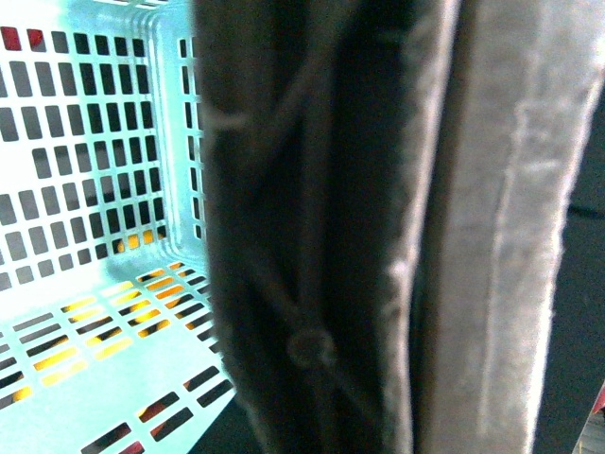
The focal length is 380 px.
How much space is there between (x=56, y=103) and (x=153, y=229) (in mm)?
125

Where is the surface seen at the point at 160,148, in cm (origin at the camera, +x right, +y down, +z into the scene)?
(-12.4, -7.2, 32.8)

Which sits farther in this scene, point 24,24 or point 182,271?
point 182,271

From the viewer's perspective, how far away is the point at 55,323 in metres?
0.27

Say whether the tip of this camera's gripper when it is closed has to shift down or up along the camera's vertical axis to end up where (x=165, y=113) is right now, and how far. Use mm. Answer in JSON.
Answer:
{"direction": "up", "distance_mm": 121}

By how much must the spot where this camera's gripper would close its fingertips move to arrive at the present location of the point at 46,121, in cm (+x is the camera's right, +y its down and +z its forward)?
(-18.9, -9.9, 16.2)

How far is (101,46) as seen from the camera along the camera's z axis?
275 mm

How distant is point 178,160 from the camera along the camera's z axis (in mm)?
331

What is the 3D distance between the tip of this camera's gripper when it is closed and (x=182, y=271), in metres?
0.26

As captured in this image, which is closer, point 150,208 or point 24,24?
point 24,24

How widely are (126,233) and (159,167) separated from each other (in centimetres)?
6.4

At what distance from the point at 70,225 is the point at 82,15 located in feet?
0.50

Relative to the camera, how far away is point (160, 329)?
10.50 inches

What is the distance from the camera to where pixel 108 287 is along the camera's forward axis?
1.039 ft

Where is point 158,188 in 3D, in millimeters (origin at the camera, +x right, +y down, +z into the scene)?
(-129, -39, 339)

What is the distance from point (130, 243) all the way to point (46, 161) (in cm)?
9.3

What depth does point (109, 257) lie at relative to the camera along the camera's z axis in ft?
1.05

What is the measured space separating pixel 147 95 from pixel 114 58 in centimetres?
3.5

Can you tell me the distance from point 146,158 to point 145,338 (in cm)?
15.4

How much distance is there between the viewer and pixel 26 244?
273 millimetres

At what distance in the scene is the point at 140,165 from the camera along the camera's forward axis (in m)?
0.32

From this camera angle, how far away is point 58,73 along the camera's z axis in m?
0.26

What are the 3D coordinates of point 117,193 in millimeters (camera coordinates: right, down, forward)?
(-154, -32, 315)
